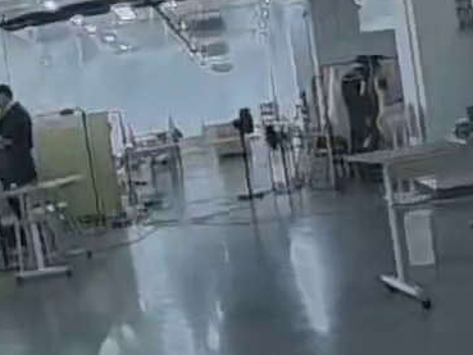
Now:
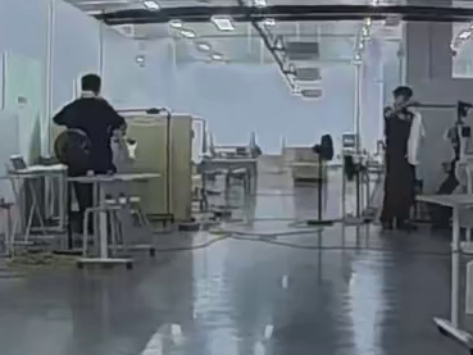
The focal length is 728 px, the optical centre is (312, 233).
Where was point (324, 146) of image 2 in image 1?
[244, 119]
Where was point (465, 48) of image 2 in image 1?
[370, 0]
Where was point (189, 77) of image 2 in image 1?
[98, 71]
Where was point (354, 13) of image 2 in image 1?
out of view
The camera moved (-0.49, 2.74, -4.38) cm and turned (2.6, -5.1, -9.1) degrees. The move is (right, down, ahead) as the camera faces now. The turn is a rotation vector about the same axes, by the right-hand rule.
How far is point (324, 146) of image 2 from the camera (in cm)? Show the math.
In image 1: (244, 119)
Lens distortion: small
With the camera's turn undone = (244, 119) rotated by (-2.6, 5.1, 9.1) degrees = (325, 149)
Disparity in y = 149 - 146 = 3 px, too small to triangulate
Depth ≈ 706.6 cm
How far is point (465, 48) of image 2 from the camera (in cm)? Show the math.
In image 1: (370, 0)
Lens distortion: too large to triangulate
Depth ≈ 725.9 cm
